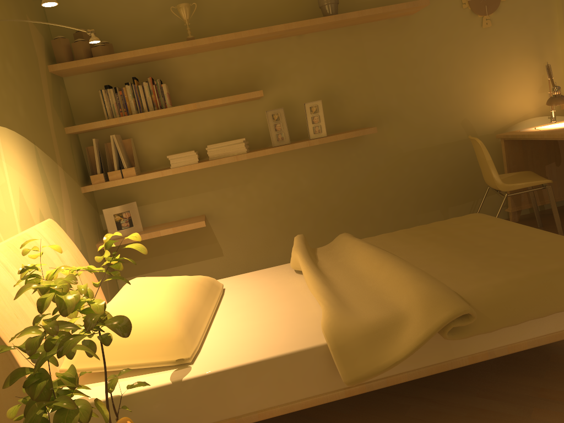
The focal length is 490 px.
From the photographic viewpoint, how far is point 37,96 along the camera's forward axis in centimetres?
280

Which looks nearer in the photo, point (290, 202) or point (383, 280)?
point (383, 280)

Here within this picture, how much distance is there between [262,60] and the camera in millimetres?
3602

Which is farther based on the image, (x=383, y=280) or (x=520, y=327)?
(x=383, y=280)

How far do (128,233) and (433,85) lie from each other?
2.56 meters

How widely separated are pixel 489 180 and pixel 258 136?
1.67 metres

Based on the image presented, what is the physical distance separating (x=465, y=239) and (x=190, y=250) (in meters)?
2.11

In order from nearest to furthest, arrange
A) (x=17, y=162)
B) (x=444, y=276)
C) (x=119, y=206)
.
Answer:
(x=444, y=276)
(x=17, y=162)
(x=119, y=206)

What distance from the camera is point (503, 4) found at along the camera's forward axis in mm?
3804

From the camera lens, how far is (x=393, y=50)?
373 cm

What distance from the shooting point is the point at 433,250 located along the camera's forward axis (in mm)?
2256

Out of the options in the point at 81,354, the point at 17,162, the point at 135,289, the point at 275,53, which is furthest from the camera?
the point at 275,53

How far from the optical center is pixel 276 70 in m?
3.63

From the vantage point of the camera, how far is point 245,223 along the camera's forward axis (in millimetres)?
3763

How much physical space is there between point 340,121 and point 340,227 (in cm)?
83

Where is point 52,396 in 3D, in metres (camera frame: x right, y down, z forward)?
(-0.49, 0.39, 1.04)

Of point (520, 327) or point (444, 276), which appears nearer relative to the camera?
point (520, 327)

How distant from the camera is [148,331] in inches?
68.7

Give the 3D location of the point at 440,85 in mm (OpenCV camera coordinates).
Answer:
(1245, -991, 3827)

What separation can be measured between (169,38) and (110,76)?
493mm

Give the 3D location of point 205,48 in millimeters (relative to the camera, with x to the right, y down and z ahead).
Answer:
(-536, -1135, 3405)

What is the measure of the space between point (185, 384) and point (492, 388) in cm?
115

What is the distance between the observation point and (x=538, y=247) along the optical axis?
80.0 inches
